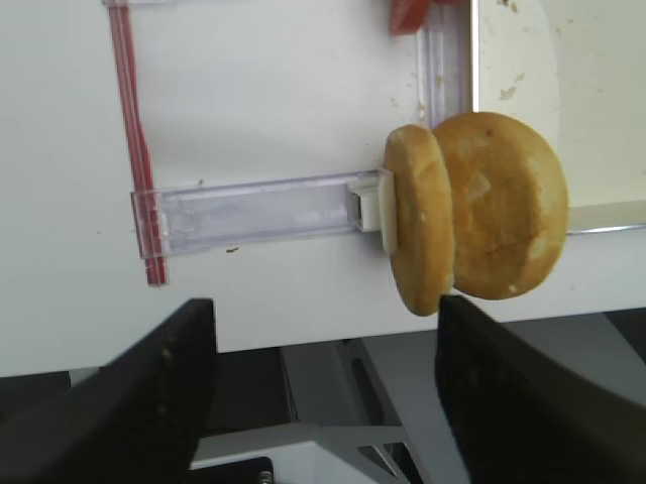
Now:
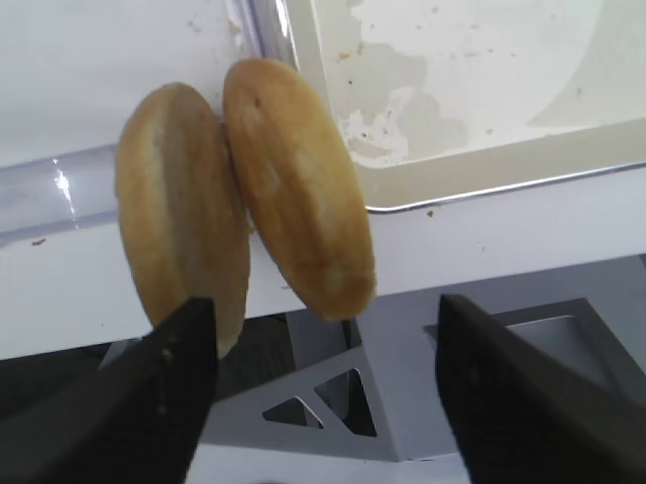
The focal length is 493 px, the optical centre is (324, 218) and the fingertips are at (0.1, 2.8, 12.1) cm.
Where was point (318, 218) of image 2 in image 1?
[540, 198]
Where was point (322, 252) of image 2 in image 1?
[534, 226]
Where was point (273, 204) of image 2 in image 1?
[469, 209]
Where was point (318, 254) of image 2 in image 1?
[528, 229]
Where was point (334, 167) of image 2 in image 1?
[553, 167]
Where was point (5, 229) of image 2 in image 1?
[212, 234]
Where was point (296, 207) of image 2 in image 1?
[508, 200]
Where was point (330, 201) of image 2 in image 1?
[549, 187]
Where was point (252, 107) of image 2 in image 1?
[479, 137]
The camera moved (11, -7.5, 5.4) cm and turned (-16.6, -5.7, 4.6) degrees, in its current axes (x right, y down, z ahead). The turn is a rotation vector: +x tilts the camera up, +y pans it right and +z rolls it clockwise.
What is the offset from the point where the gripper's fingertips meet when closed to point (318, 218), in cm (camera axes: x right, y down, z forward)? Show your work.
Same point in image 1: (540, 198)
Lens distortion: small
Without the rotation = (540, 198) rotated by (16.6, 5.7, -4.6) degrees = (609, 22)
Shift in x = 609 - 318 = 291 px
Pixels from centre = 609 - 324 = 285 px
Depth = (focal length * move right - pixels from centre * move ahead) / shift = (493 * 11 - 285 * 5.4) / 291 = (5423 - 1539) / 291 = 3884 / 291 = 13.3 cm
Right of the camera = (x - centre x) * depth / focal length = (318 - 324) * 13.3 / 493 = -0.2 cm
Down from the camera = (y - centre y) * depth / focal length = (218 - 218) * 13.3 / 493 = 0.0 cm
From the fingertips = (right, down, depth) - fingertips = (-0.2, 0.0, 13.3) - (0.1, 2.8, 12.1) = (-0.3, -2.8, 1.2) cm
Between the fingers? no
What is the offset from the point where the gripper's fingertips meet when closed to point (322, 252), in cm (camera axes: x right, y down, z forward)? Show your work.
Same point in image 1: (534, 226)
Lens distortion: small
Without the rotation = (534, 226) rotated by (16.6, 5.7, -4.6) degrees = (600, 55)
Shift in x = 600 - 322 = 278 px
Pixels from centre = 600 - 324 = 276 px
Depth = (focal length * move right - pixels from centre * move ahead) / shift = (493 * 11 - 276 * 5.4) / 278 = (5423 - 1490.4) / 278 = 3932.6 / 278 = 14.1 cm
Right of the camera = (x - centre x) * depth / focal length = (322 - 324) * 14.1 / 493 = -0.1 cm
Down from the camera = (y - centre y) * depth / focal length = (252 - 218) * 14.1 / 493 = 1.0 cm
From the fingertips = (right, down, depth) - fingertips = (-0.1, 1.0, 14.1) - (0.1, 2.8, 12.1) = (-0.2, -1.8, 2.0) cm
Between the fingers? no
